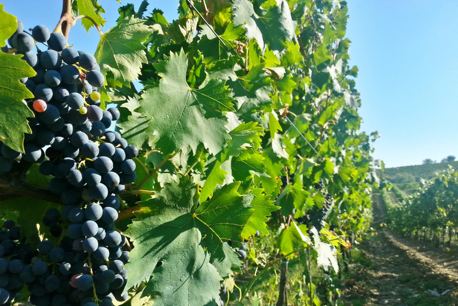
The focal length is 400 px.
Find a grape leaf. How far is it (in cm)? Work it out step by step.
Pixel: (185, 109)
Edges: (154, 65), (214, 153)
Size in the image = sqrt((214 - 154)**2 + (153 - 65)**2) = 107 px
Real size ~ 15.0 cm
Distance = focal length * real size / size in the image = 400 * 15.0 / 107 = 56.1 cm
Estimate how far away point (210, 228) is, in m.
0.544
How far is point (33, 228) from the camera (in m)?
0.530
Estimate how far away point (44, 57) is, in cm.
46.4
